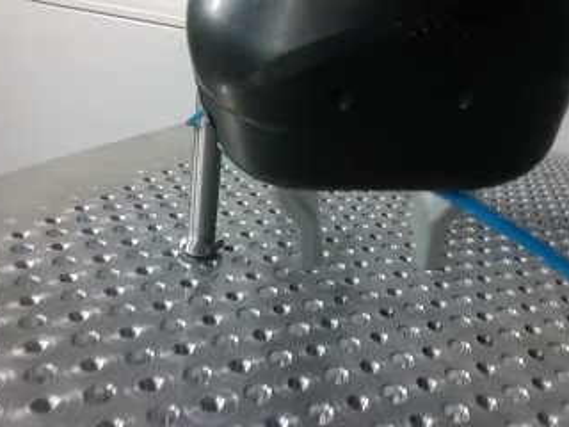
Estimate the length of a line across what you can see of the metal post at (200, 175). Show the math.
Real size ≈ 6.0 cm
Opposite edges: (200, 121), (200, 257)
Size in the image = 257 - 121 = 136 px
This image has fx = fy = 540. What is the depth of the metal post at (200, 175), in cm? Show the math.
Depth = focal length * real size / size in the image = 540 * 6.0 / 136 = 23.8 cm
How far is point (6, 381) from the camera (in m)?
0.15
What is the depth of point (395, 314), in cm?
22.4
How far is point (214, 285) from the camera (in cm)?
22.2
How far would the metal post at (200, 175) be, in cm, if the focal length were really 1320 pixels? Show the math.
Depth = focal length * real size / size in the image = 1320 * 6.0 / 136 = 58.2 cm
